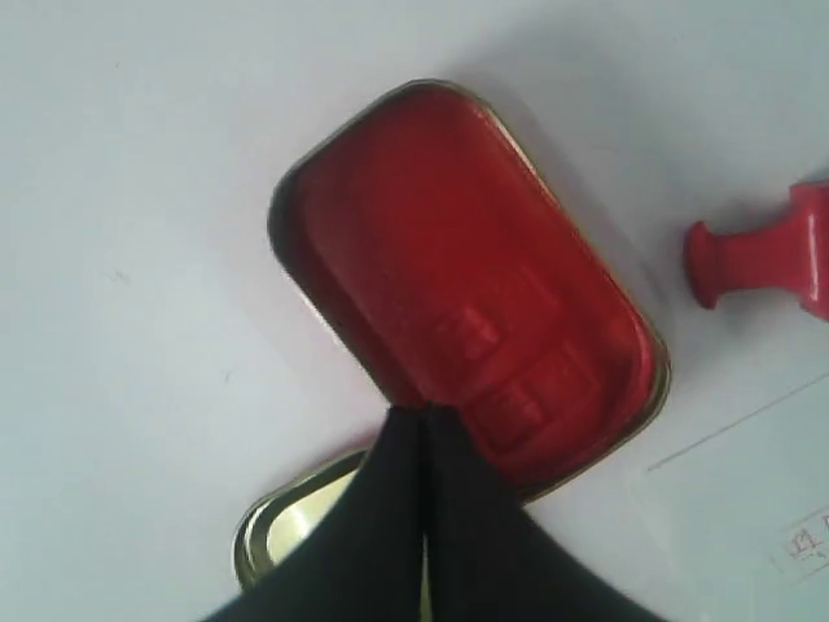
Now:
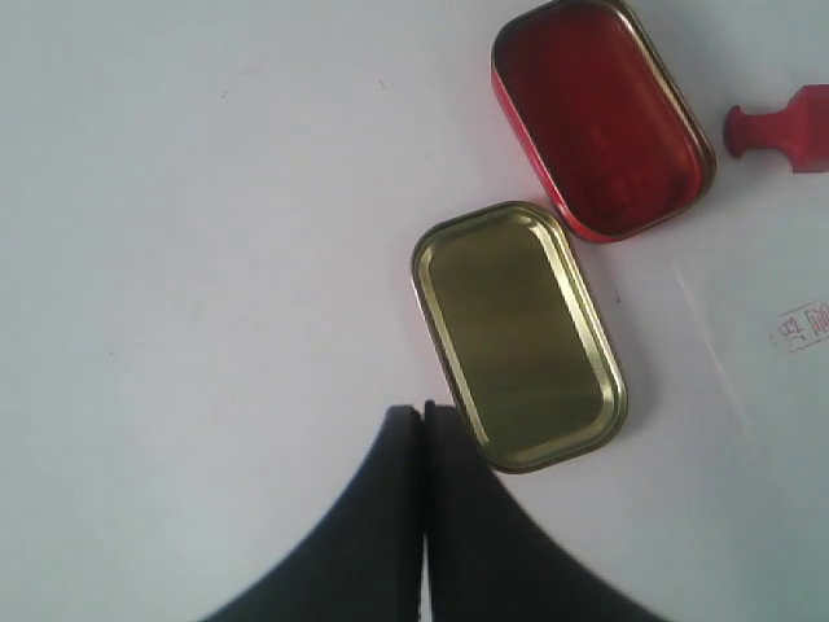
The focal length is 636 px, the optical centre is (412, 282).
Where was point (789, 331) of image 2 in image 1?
[800, 548]
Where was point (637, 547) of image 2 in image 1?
out of view
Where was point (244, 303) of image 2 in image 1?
out of view
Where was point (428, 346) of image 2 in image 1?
out of view
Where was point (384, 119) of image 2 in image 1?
[145, 327]
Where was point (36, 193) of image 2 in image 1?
out of view
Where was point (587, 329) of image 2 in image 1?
hidden
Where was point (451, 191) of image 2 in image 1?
[275, 423]
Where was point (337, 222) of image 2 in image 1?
[118, 502]
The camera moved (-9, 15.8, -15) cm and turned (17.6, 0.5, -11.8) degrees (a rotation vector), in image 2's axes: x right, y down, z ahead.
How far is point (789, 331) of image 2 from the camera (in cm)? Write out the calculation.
Same point in image 1: (800, 548)
Lens distortion: small
Corrected for the turn = (800, 548) rotated by (-17.6, -0.5, 11.8) degrees = (782, 918)
Disparity in y = 918 - 331 = 587 px
Pixels from centre = 918 - 282 = 636 px
Depth = (focal length × move down - pixels from centre × move ahead) / disparity = (636 × 15.8 - 636 × (-15)) / 587 = (10048.8 - (-9540)) / 587 = 19588.8 / 587 = 33.4 cm
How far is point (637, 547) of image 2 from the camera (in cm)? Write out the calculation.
Same point in image 1: out of view, so can't triangulate
Depth ≈ 31.7 cm
